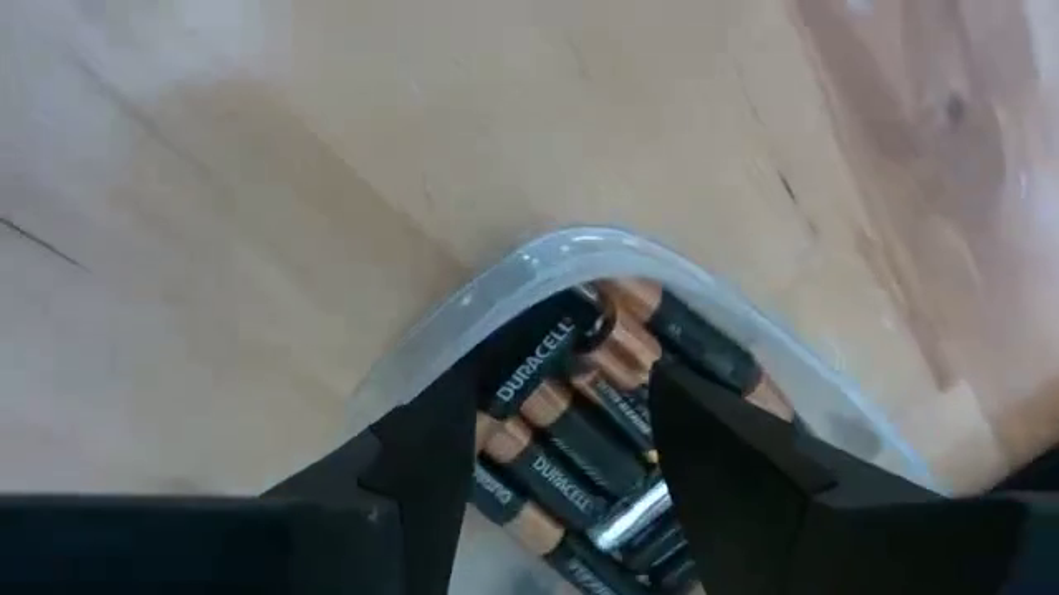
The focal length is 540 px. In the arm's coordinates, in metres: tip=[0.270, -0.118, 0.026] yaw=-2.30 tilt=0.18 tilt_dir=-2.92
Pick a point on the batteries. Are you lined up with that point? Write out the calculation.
Batteries: pixel (555, 420)
Going straight down, the gripper lands at: (562, 346)
Offset right in the picture ≈ -0.002 m
Offset up in the picture ≈ -0.018 m
Picture right, in the arm's axes = (cos(yaw), sin(yaw)) = (cos(-2.30), sin(-2.30)) = (-0.666, -0.746)
Picture up, in the arm's axes = (-sin(yaw), cos(yaw)) = (0.746, -0.666)
Move = offset right × picture right + offset up × picture up = -0.002 × (-0.666, -0.746) + (-0.018) × (0.746, -0.666) = (-0.012, 0.013) m
Target = tip + move = (0.270, -0.118) + (-0.012, 0.013) = (0.258, -0.105) m
Distance to move = √((-0.012)² + 0.013²) = 0.018 m
Lined up (within 0.02 m)? 0.018 < 0.02, so yes
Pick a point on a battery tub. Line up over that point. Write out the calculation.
Battery tub: pixel (695, 273)
Going straight down, the gripper lands at: (562, 346)
Offset right in the picture ≈ 0.037 m
Offset up in the picture ≈ 0.010 m
Picture right, in the arm's axes = (cos(yaw), sin(yaw)) = (cos(-2.30), sin(-2.30)) = (-0.666, -0.746)
Picture up, in the arm's axes = (-sin(yaw), cos(yaw)) = (0.746, -0.666)
Move = offset right × picture right + offset up × picture up = 0.037 × (-0.666, -0.746) + 0.010 × (0.746, -0.666) = (-0.017, -0.034) m
Target = tip + move = (0.270, -0.118) + (-0.017, -0.034) = (0.253, -0.152) m
Distance to move = √((-0.017)² + (-0.034)²) = 0.038 m
Lined up before the move (within 0.02 m)? 0.038 ≥ 0.02, so no
